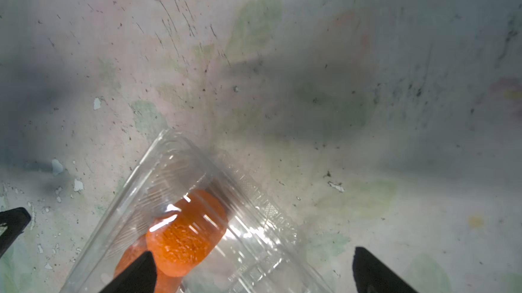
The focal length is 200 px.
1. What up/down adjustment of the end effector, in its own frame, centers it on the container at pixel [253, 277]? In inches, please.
The gripper should go 3.5 in down.
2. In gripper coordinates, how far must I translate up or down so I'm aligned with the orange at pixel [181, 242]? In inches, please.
Move 1.4 in down.
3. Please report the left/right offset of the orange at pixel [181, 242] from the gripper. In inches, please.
1.9 in to the left, approximately.
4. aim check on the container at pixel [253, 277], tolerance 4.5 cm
No.
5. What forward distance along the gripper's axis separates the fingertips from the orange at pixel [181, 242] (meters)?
I'd say 0.035 m.
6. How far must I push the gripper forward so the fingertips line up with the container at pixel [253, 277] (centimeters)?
4.6 cm in the pointing direction.
